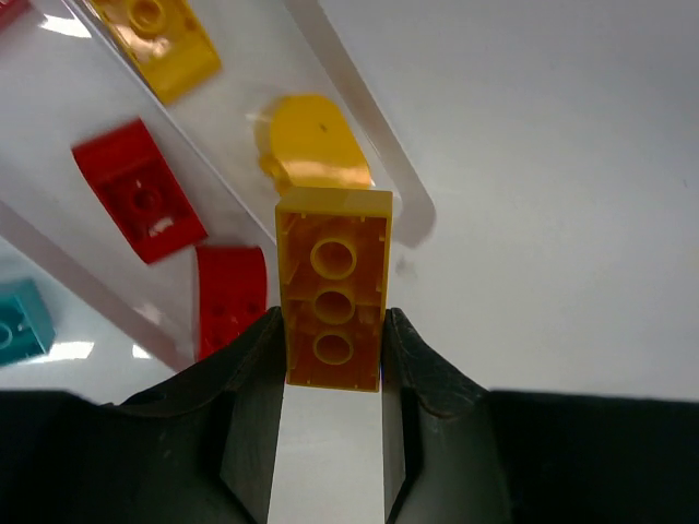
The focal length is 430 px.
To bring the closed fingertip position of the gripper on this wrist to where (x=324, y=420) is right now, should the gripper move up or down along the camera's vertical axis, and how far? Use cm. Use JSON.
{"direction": "down", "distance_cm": 9.1}

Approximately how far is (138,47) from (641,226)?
15.86 inches

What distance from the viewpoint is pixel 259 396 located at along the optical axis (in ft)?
0.326

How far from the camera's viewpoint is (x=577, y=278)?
14.18 inches

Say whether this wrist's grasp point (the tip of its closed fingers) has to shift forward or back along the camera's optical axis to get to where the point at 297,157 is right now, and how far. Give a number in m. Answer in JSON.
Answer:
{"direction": "forward", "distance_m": 0.047}

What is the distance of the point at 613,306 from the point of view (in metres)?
0.395

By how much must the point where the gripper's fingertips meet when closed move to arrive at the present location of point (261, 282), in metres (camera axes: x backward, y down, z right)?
(-0.056, -0.010, -0.035)

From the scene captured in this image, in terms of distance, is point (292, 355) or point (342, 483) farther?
point (342, 483)

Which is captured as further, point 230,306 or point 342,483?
point 342,483

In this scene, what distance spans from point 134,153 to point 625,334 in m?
0.454

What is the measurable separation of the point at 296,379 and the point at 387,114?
0.167 meters

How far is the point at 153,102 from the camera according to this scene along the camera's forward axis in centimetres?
19.1

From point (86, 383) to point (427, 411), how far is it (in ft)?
0.730

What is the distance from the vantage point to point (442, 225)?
0.939 feet

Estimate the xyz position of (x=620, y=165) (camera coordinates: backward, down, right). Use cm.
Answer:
(-33.5, -8.2, 21.9)

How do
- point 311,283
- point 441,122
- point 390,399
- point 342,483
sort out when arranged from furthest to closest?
point 342,483
point 441,122
point 311,283
point 390,399

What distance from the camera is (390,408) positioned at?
96 mm

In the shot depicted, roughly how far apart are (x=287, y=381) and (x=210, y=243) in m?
0.112

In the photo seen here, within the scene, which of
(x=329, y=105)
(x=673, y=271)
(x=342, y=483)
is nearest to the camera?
(x=329, y=105)

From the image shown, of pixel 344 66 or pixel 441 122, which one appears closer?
pixel 344 66

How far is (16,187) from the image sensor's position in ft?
0.599

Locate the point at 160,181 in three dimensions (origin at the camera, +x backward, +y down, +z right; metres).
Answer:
(-0.187, -0.038, -0.082)

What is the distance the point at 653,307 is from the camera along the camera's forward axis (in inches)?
16.65

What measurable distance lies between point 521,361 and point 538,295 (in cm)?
6.3

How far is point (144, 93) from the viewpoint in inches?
7.45

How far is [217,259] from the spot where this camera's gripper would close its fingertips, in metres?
0.076

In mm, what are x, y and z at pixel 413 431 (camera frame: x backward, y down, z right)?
(-66, 25, 10)
